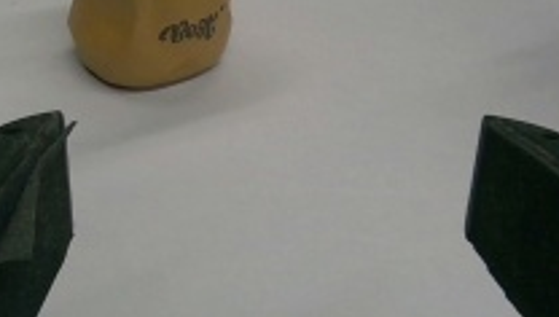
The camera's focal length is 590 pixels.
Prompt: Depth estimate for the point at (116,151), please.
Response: 10 inches

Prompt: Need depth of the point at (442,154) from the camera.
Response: 12 inches

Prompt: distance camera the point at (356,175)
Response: 11 inches

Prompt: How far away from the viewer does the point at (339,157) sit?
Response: 11 inches

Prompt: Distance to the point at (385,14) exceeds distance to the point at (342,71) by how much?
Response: 3 inches

